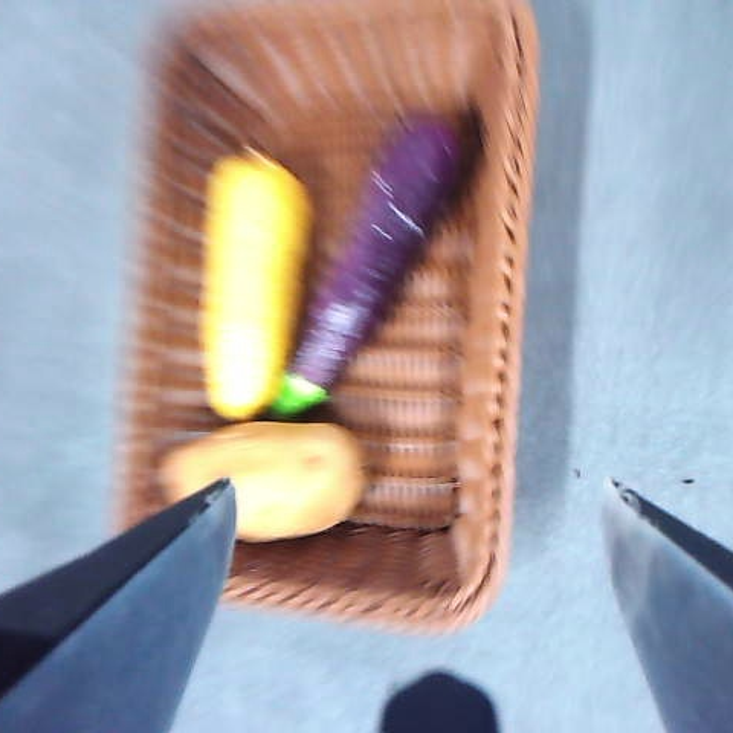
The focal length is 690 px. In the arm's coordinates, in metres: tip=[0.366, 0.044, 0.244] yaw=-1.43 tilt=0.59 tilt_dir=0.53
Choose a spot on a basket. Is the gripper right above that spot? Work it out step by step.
Basket: at (503, 275)
Where the gripper would land: (535, 487)
Gap right in the picture: about -0.007 m
Gap up in the picture: about 0.093 m
Picture right, in the arm's axes = (cos(yaw), sin(yaw)) = (cos(-1.43), sin(-1.43)) = (0.140, -0.990)
Picture up, in the arm's axes = (-sin(yaw), cos(yaw)) = (0.990, 0.140)
Move = gap right * picture right + gap up * picture up = -0.007 * (0.140, -0.990) + 0.093 * (0.990, 0.140) = (0.091, 0.020) m
Goal = tip + move = (0.366, 0.044) + (0.091, 0.020) = (0.457, 0.064) m
Distance to move = sqrt(0.091^2 + 0.020^2) = 0.093 m
Lined up (within 0.02 m)? 0.093 >= 0.02, so no
